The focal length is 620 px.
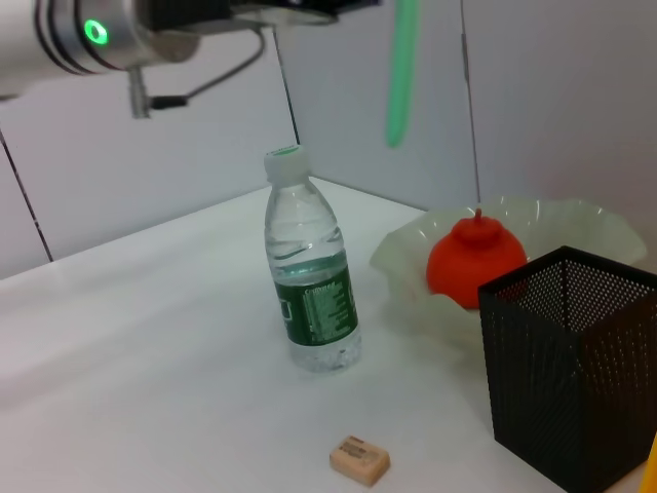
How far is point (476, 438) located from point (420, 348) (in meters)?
0.112

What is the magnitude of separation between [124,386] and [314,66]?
53.0 centimetres

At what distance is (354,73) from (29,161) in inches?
17.27

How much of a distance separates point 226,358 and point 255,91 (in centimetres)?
52.2

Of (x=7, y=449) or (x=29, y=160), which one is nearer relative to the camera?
(x=7, y=449)

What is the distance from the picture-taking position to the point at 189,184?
93.8 centimetres

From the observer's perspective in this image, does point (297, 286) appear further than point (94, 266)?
No

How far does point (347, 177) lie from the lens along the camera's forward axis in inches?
36.13

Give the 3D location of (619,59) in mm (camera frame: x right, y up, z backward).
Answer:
(221, 147, -488)

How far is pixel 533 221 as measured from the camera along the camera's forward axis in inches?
23.49

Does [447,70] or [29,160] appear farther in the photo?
[29,160]

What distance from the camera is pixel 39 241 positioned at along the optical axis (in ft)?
2.805

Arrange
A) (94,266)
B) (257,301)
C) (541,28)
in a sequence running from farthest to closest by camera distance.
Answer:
(94,266)
(257,301)
(541,28)

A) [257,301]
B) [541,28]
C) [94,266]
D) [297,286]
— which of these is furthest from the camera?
[94,266]

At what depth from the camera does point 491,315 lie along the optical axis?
13.75 inches

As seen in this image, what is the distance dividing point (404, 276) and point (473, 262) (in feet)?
0.200

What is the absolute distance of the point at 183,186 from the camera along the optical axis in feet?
3.066

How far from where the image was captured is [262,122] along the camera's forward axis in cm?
96.5

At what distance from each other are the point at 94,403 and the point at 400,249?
294 millimetres

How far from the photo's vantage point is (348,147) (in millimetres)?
881

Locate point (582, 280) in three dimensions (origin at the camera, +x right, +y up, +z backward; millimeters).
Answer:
(148, -20, -375)

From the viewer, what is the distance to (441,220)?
1.999ft

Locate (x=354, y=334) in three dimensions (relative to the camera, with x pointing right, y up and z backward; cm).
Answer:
(1.5, -6.9, -49.3)
